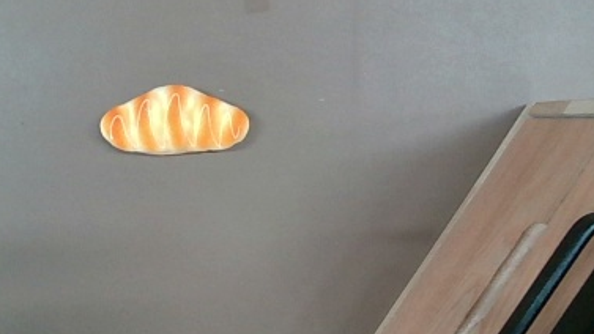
(1) What's the overall length of the small bread-shaped toy?
A) 5.3 inches
B) 10.0 inches
Solution: A
(2) Need depth of the small bread-shaped toy from the camera.
A) 47.3 inches
B) 21.8 inches
C) 102.7 inches
D) 10.0 inches
Solution: B
(3) I'm curious how wide the small bread-shaped toy is.
A) 1.6 inches
B) 2.4 inches
Solution: B
